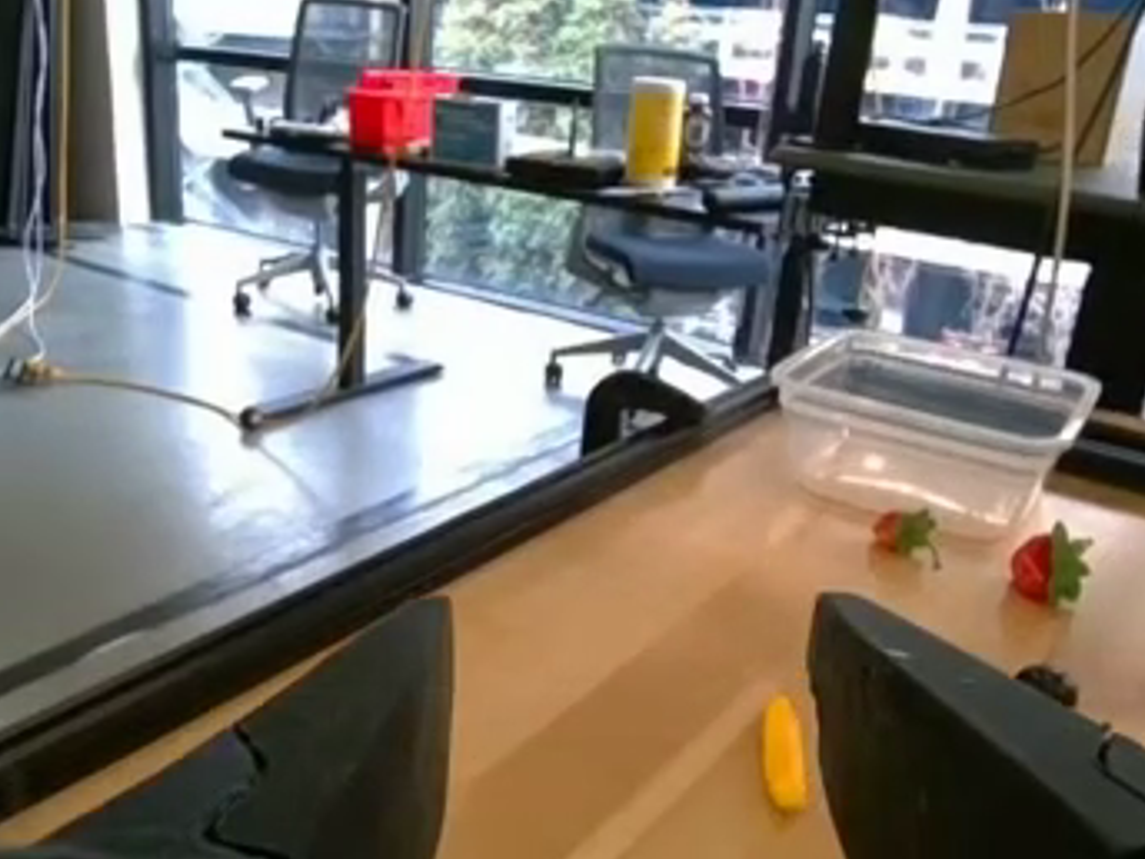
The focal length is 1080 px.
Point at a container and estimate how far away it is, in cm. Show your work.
Position in the image: (933, 424)
Edges: (784, 405), (1055, 461)
Apparent size = sqrt((1055 - 784)^2 + (461 - 405)^2) = 277 px
Real size ≈ 14.6 cm
Depth = focal length * real size / apparent size = 1080 * 14.6 / 277 = 56.9 cm
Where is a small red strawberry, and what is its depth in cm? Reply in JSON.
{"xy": [1050, 567], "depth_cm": 54.4}
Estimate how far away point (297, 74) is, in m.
3.678
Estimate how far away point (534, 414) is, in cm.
321.9
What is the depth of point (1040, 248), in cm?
99.9
